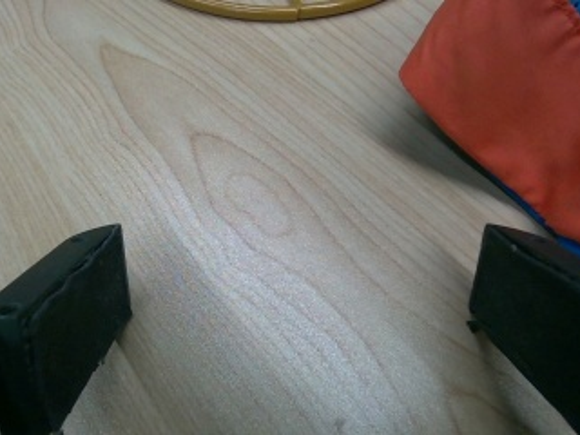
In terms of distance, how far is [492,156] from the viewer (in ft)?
0.36

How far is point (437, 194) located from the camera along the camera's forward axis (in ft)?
0.38

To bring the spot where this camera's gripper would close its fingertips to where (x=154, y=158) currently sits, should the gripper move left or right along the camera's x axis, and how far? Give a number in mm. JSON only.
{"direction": "left", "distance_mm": 43}

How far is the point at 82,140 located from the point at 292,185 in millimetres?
67

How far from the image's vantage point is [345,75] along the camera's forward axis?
5.45 inches

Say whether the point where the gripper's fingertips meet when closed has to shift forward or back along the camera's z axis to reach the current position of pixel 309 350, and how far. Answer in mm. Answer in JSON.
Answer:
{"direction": "back", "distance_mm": 19}

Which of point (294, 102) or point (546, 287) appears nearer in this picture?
point (546, 287)

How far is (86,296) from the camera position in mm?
68

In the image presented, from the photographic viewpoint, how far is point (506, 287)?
0.08 metres

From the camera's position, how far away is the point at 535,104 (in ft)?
0.34

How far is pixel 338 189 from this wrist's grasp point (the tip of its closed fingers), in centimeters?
1.9

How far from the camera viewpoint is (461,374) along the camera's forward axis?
0.09 m

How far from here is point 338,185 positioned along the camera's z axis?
11.6cm

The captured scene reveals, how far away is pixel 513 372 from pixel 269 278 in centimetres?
6.1

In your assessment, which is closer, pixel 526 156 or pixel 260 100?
pixel 526 156

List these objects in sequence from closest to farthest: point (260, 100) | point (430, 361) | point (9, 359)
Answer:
point (9, 359) → point (430, 361) → point (260, 100)

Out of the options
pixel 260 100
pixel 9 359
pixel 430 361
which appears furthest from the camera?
pixel 260 100

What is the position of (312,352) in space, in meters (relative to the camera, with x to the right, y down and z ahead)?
(0.005, 0.032, 0.094)

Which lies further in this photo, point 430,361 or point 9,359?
point 430,361

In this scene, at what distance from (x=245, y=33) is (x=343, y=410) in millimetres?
129

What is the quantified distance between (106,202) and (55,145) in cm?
2.8

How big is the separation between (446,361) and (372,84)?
9.1 centimetres

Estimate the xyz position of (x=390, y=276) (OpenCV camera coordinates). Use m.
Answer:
(0.026, 0.015, 0.104)

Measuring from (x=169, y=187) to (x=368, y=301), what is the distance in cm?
6.4

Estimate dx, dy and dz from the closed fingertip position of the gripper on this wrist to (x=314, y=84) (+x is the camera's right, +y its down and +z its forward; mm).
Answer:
(6, -52, 23)

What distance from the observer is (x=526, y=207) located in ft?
0.37

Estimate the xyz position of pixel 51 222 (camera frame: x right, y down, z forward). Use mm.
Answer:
(-67, 1, 106)
